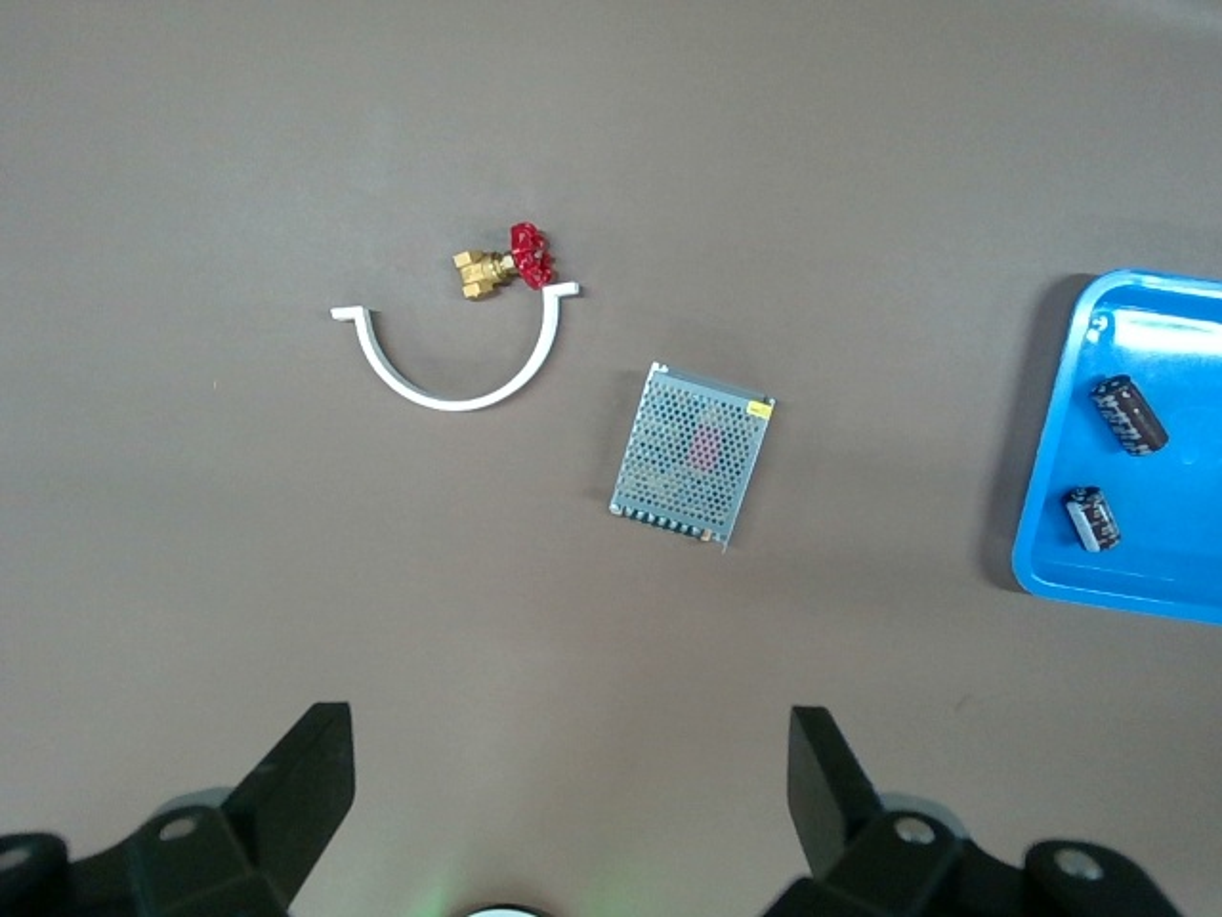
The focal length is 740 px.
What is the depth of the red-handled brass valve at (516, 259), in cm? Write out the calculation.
True size ≈ 7.0 cm
Edge pixels: (462, 276), (546, 250)
Size in the image = √((546 − 462)² + (276 − 250)²) = 88 px
Depth = focal length × true size / size in the image = 740 × 7.0 / 88 = 58.9 cm
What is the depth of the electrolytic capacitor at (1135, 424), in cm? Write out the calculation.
True size ≈ 6.5 cm
Edge pixels: (1106, 381), (1153, 451)
Size in the image = √((1153 − 1106)² + (451 − 381)²) = 84 px
Depth = focal length × true size / size in the image = 740 × 6.5 / 84 = 57.3 cm
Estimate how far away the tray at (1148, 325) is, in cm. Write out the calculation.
True size ≈ 26.4 cm
Edge pixels: (1114, 607), (1160, 274)
Size in the image = √((1160 − 1114)² + (607 − 274)²) = 336 px
Depth = focal length × true size / size in the image = 740 × 26.4 / 336 = 58.1 cm
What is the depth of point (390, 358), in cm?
61.7
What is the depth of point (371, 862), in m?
0.698
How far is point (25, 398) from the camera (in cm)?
63.3
